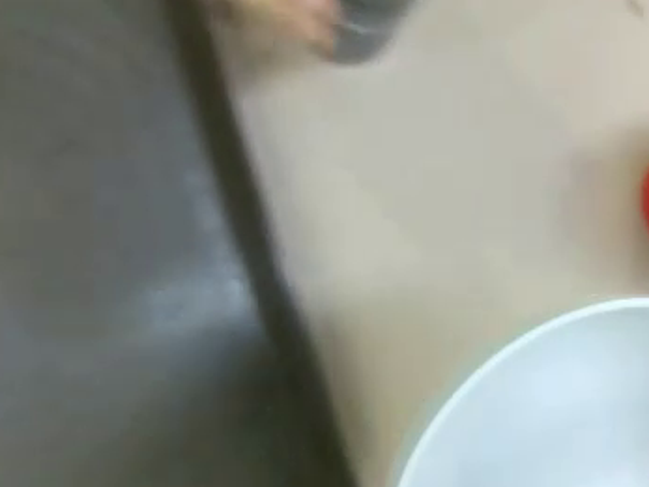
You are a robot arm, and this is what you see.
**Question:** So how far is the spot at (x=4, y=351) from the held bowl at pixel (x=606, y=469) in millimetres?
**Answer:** 280 millimeters

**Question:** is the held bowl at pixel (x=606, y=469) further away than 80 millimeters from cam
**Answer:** Yep

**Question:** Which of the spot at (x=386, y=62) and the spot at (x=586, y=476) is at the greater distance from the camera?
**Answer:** The spot at (x=386, y=62)

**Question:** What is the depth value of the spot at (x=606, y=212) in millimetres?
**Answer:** 359 millimeters

